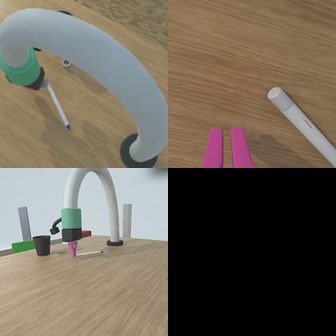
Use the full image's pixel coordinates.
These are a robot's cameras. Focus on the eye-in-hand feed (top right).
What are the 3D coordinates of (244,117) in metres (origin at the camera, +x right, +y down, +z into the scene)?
(-0.006, 0.026, 0.122)

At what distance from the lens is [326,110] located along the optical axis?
0.423 ft

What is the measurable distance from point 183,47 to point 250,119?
0.237ft

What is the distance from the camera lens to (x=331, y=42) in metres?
0.108

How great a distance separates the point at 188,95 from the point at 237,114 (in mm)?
39

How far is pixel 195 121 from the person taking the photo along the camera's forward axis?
11.8cm

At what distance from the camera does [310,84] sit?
11.8 cm

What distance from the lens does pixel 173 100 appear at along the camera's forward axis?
108 mm

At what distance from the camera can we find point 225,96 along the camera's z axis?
0.113m

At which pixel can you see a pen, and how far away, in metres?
[306, 127], 0.119 metres

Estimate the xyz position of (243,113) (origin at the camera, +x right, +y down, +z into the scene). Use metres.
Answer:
(-0.007, 0.022, 0.120)

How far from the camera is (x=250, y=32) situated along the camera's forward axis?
9.8cm

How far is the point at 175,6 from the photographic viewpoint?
8.6cm

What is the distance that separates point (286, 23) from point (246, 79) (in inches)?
1.69
